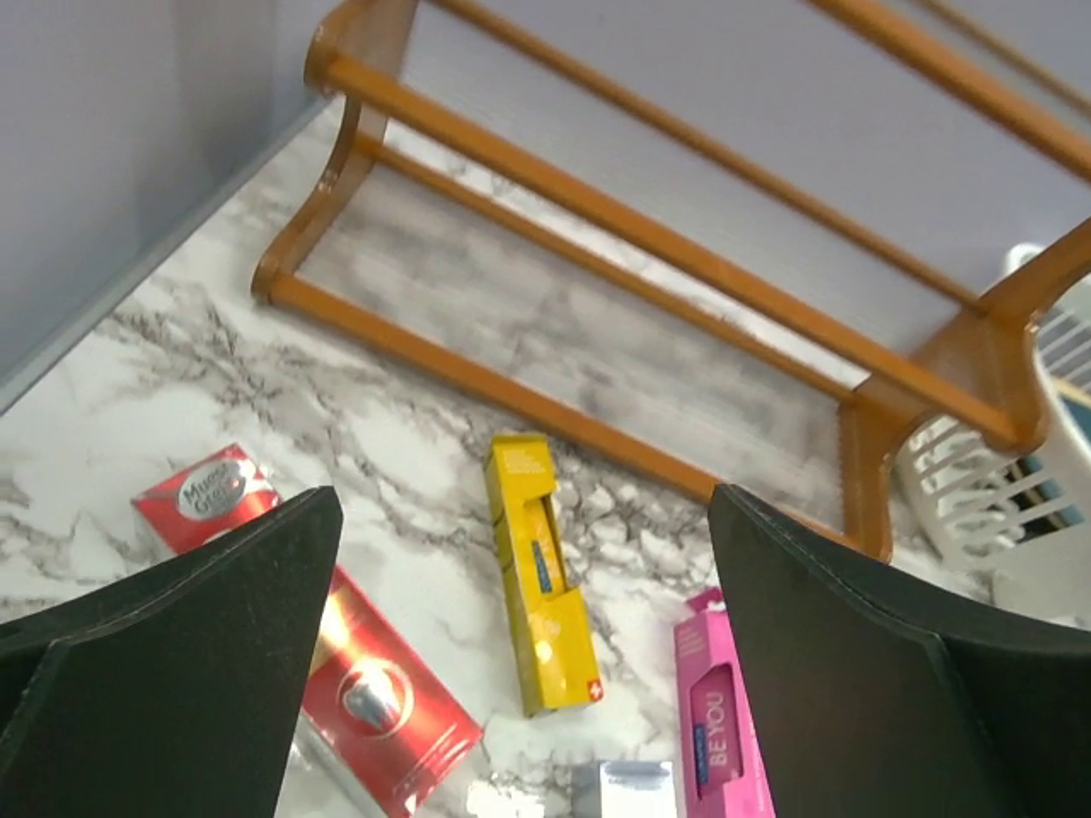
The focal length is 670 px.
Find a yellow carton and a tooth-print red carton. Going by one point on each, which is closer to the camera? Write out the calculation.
Yellow carton: at (548, 614), depth ≈ 37.0 cm
Tooth-print red carton: at (222, 493), depth ≈ 32.4 cm
Compare the depths: 32.4 < 37.0
Answer: tooth-print red carton
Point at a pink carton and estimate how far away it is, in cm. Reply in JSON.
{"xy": [725, 783], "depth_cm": 36.0}
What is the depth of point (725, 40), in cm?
56.0
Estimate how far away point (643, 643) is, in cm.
42.4
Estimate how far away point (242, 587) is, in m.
0.102
